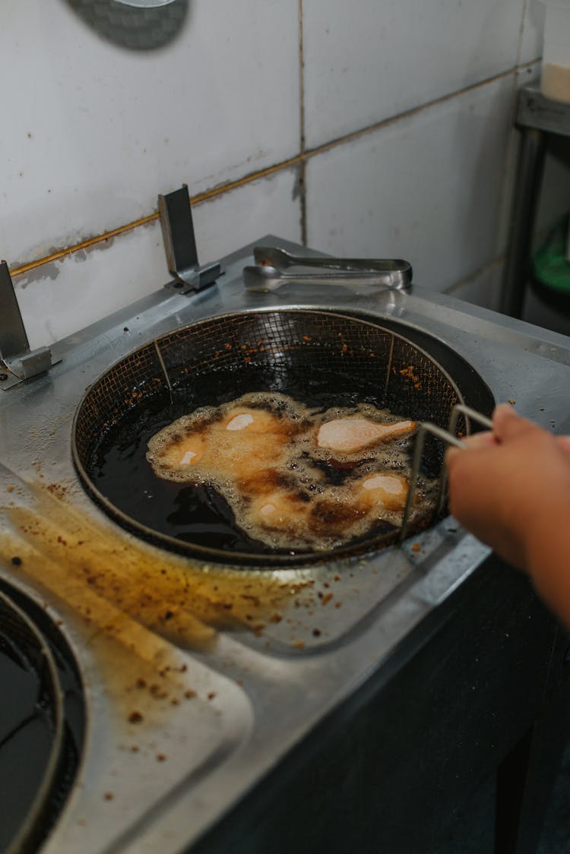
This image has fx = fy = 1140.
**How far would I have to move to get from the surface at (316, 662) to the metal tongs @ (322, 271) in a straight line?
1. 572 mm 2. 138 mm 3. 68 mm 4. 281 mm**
1. 572 mm

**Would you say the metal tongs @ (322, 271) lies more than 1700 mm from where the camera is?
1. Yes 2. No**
2. No

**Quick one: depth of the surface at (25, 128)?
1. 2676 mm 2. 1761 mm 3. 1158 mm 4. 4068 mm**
3. 1158 mm

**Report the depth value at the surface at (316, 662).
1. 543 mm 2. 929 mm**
2. 929 mm

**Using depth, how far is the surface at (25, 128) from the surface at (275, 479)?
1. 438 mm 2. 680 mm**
1. 438 mm

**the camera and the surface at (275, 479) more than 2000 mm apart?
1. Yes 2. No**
2. No

